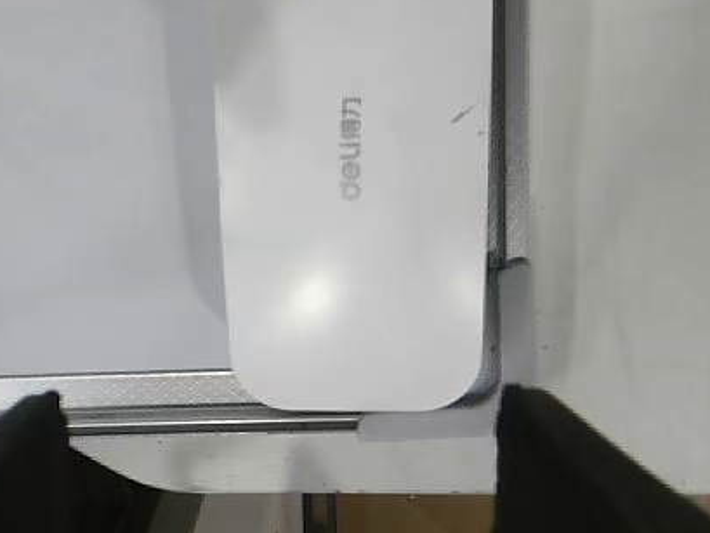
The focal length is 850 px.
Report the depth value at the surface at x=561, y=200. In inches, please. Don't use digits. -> Nine inches
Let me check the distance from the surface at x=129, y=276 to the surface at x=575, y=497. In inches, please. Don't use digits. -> Six inches
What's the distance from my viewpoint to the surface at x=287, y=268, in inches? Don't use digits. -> Eight inches
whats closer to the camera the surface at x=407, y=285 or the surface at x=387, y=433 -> The surface at x=407, y=285
